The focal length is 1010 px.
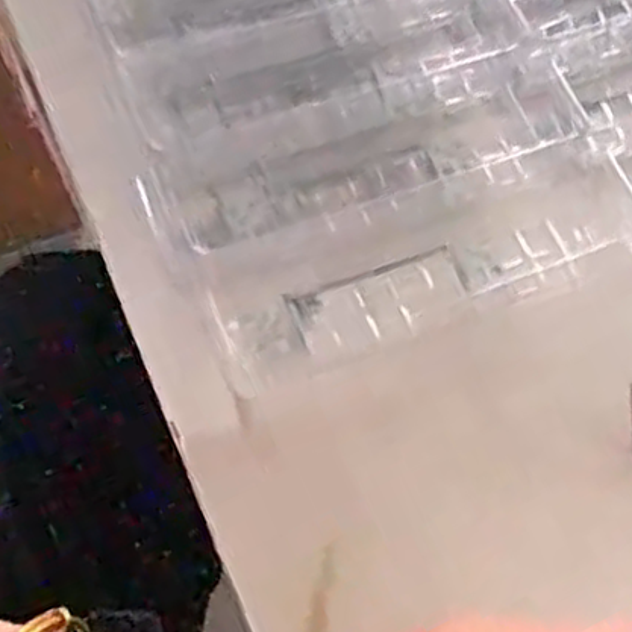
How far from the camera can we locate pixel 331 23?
463 millimetres

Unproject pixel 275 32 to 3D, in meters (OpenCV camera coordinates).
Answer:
(-0.017, -0.128, 0.462)

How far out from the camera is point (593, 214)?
413mm

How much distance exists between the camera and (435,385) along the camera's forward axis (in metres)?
0.40

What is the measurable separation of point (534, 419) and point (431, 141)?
0.14 metres

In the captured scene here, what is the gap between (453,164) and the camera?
44.3 centimetres

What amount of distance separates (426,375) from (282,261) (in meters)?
0.09

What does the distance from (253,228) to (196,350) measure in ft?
0.20

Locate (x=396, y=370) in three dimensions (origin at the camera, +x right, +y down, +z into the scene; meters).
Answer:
(0.033, 0.022, 0.402)

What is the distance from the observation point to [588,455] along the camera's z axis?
1.283ft

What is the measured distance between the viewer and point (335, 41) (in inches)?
18.21

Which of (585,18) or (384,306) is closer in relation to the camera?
(384,306)

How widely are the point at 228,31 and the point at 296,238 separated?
0.329 feet

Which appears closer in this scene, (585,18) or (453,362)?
(453,362)

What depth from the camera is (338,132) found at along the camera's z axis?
0.45 meters

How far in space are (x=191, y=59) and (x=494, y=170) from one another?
0.472ft

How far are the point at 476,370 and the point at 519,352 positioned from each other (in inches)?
0.73

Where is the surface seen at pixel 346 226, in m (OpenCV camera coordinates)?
(0.014, -0.039, 0.442)

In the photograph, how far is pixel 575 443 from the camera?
1.285 ft

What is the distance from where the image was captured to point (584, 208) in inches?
16.30
